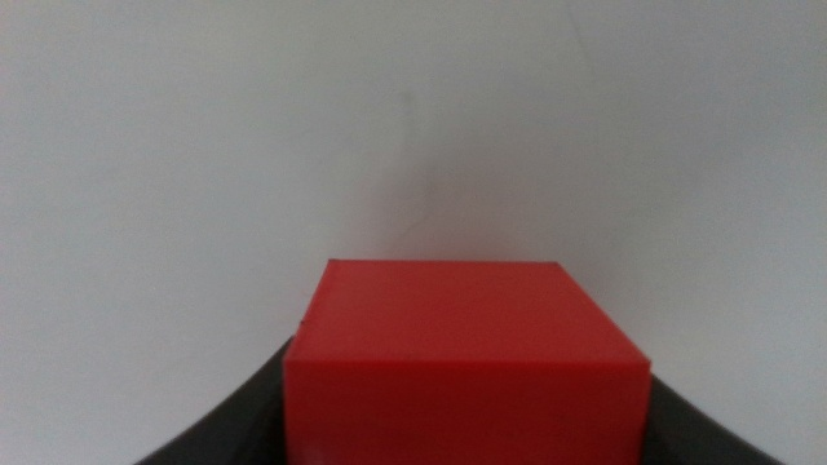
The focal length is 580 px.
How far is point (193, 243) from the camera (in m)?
0.148
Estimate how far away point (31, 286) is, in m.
0.150
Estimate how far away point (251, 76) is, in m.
0.139
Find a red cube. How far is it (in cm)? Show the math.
Location: (460, 362)
Edge pixels: (284, 362), (649, 362)
Apparent size = 649 - 284 = 365 px
True size ≈ 5.5 cm
Distance = focal length · true size / apparent size = 580 · 5.5 / 365 = 8.7 cm
